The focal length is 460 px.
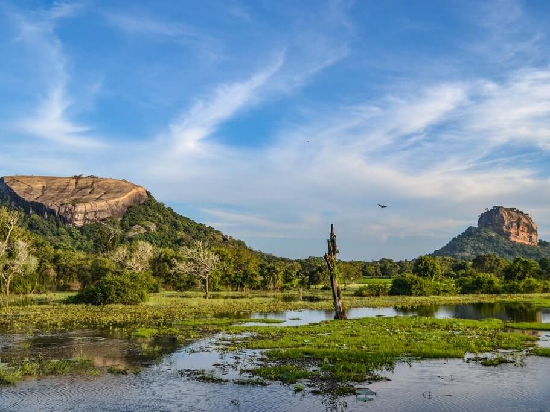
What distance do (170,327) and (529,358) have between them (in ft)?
76.5

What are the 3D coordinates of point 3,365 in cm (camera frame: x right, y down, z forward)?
(-1219, 718, 2041)

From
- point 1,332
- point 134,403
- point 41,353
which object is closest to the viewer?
point 134,403

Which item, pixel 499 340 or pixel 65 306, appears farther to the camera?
pixel 65 306

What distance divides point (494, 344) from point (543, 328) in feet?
34.3

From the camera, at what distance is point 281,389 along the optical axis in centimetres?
1669

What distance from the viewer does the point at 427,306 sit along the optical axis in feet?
190

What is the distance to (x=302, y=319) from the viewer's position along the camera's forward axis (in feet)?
137

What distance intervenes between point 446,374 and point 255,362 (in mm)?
8310

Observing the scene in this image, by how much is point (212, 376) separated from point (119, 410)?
5033mm

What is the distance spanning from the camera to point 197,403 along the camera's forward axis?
15.2 meters

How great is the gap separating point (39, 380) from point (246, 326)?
61.3 ft

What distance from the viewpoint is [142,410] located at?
14.5m

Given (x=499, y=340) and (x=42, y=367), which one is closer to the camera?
(x=42, y=367)

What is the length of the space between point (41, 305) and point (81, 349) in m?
31.5

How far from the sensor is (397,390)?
16597 mm

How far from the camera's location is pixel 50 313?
1687 inches

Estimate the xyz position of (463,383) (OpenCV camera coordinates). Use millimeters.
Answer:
(7126, 6709, 17517)

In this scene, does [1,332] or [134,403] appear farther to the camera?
[1,332]

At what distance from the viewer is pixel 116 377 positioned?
18.6m

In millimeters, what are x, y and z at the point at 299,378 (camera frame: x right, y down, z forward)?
(964, 6774, 18038)

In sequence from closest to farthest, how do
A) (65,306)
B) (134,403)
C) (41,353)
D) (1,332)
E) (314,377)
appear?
(134,403) < (314,377) < (41,353) < (1,332) < (65,306)

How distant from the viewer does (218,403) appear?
49.8ft
